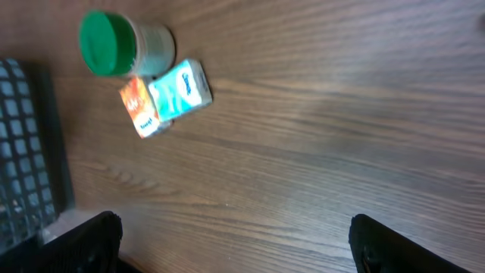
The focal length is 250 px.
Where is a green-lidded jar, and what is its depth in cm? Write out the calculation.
Location: (126, 48)
Edge pixels: (127, 18), (127, 74)
Span in pixels = 74 - 18 = 56 px
True span: about 5.8 cm
Depth = focal length * true span / span in pixels = 250 * 5.8 / 56 = 25.9 cm
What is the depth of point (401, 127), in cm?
20.6
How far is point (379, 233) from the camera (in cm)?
7.6
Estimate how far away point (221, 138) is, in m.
0.306
